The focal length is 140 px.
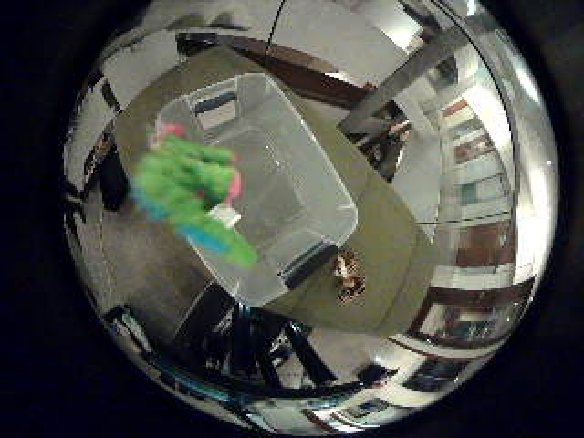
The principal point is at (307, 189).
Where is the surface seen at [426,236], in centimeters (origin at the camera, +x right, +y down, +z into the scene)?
(86.3, 36.2, 76.5)

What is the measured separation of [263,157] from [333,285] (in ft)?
1.715

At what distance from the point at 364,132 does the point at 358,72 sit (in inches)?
96.18

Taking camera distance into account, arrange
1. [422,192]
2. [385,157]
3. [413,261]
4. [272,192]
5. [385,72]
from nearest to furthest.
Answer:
[272,192] → [413,261] → [422,192] → [385,72] → [385,157]

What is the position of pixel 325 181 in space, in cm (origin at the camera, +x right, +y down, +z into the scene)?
(4.0, -1.3, 31.6)

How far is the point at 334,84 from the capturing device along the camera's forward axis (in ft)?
14.367

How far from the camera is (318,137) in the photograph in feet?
1.791

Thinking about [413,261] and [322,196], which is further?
[413,261]

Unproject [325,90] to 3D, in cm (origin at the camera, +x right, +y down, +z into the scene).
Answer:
(63.2, -358.0, 437.8)

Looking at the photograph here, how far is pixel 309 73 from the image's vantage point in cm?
420.7

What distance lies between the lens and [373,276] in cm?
51.3

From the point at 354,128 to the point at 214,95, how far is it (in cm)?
552.4

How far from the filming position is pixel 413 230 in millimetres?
697

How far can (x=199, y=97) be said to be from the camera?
23.2 cm

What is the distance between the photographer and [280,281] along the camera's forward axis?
0.214 metres

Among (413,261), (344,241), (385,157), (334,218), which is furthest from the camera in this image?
(385,157)

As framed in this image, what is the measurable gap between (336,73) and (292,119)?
5.696m

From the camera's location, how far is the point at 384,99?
3669 mm

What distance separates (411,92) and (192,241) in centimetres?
589.3

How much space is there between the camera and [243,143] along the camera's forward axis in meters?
0.415

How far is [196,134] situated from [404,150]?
6.222m

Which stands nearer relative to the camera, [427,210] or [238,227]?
[238,227]
